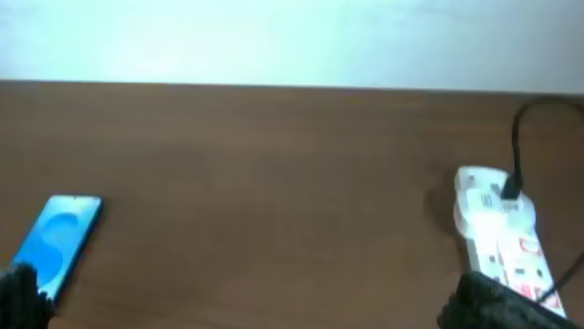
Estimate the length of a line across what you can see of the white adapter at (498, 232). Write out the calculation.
Real size ≈ 6.5 cm
Opposite edges: (467, 241), (534, 224)
Size in pixels = √((534 - 467)² + (241 - 224)²) = 69 px
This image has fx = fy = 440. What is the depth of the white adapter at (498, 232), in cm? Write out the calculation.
Distance = focal length × real size / size in pixels = 440 × 6.5 / 69 = 41.4 cm
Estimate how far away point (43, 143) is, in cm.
63.3
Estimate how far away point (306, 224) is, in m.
0.494
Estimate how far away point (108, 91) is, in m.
0.716
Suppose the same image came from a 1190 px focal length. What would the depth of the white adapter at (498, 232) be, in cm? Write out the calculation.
Distance = focal length × real size / size in pixels = 1190 × 6.5 / 69 = 112.1 cm
